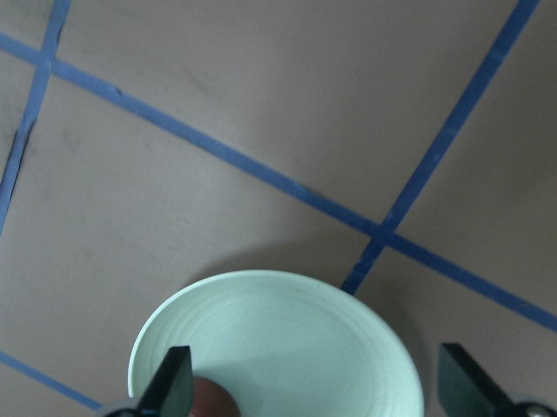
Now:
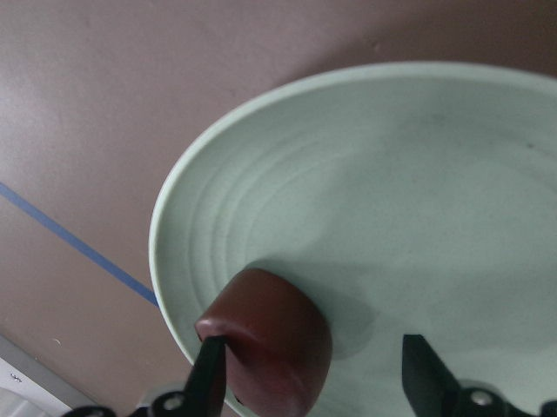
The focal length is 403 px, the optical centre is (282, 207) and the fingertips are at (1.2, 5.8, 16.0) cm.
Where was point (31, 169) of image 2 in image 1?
[24, 338]
